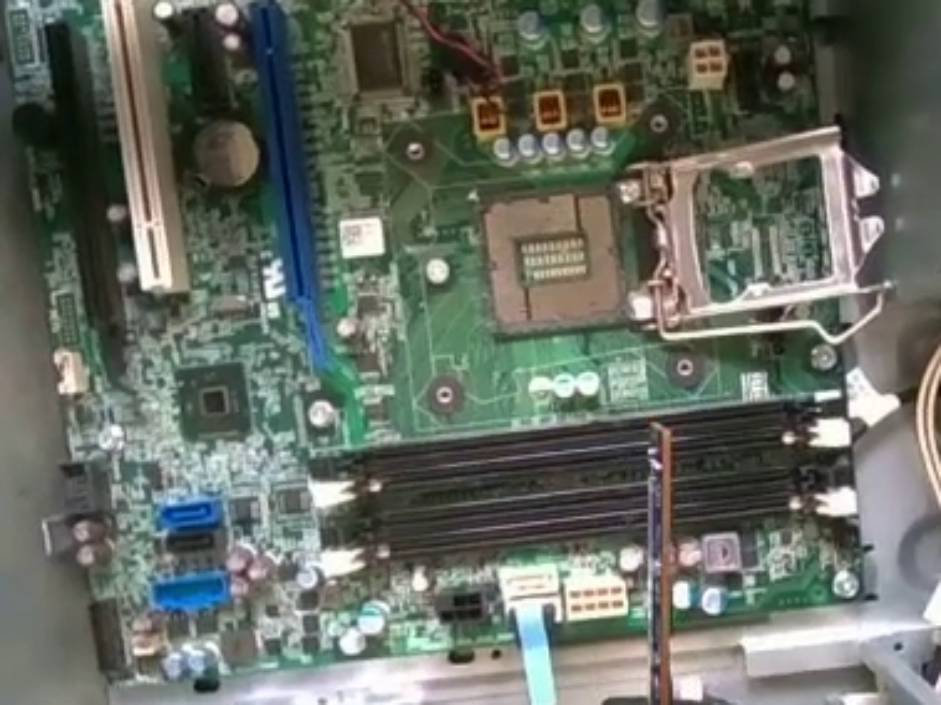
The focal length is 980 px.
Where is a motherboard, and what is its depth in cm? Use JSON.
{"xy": [418, 229], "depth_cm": 29.9}
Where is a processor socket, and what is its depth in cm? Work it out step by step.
Location: (552, 261)
Opposite edges: (545, 195), (563, 328)
Size in pixels = sqrt((563 - 545)^2 + (328 - 195)^2) = 134 px
True size ≈ 4.1 cm
Depth = focal length * true size / size in pixels = 980 * 4.1 / 134 = 30.0 cm
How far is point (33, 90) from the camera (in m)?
0.29
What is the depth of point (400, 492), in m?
0.30
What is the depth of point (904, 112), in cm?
25.1
